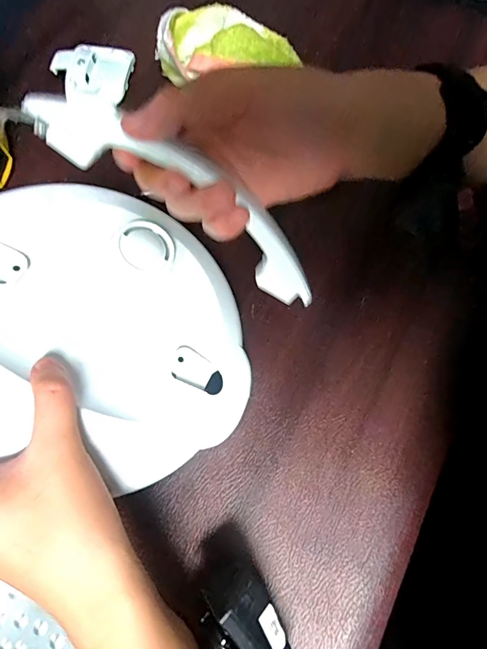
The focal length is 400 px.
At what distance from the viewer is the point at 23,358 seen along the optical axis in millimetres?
219

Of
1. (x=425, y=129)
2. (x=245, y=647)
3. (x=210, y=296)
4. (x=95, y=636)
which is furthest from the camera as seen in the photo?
(x=210, y=296)

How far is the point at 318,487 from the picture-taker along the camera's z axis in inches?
11.11

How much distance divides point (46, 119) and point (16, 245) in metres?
0.09

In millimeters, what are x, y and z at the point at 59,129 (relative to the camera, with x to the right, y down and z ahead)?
(-87, -93, 189)

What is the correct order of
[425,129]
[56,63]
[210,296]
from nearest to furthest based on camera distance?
1. [425,129]
2. [210,296]
3. [56,63]

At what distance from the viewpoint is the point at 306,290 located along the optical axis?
0.24 m

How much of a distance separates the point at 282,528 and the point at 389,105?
0.27 meters

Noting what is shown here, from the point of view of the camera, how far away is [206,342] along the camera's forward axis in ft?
0.92

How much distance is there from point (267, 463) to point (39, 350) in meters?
0.17

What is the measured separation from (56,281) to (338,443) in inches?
8.73

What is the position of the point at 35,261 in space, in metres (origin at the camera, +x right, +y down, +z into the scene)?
(-0.127, -0.038, 0.242)

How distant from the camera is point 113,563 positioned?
0.18 metres

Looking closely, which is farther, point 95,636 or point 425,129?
point 425,129

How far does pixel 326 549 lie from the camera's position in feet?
0.88

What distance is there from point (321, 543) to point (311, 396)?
0.327 feet

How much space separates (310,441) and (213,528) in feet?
0.30

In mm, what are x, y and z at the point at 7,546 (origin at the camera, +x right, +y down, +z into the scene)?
(-103, 96, 173)

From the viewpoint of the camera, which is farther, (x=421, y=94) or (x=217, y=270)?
(x=217, y=270)

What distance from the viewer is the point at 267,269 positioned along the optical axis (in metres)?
0.23

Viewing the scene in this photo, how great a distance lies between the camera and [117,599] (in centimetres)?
17.5

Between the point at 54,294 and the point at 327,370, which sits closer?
the point at 54,294

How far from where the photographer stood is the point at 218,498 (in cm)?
28.2
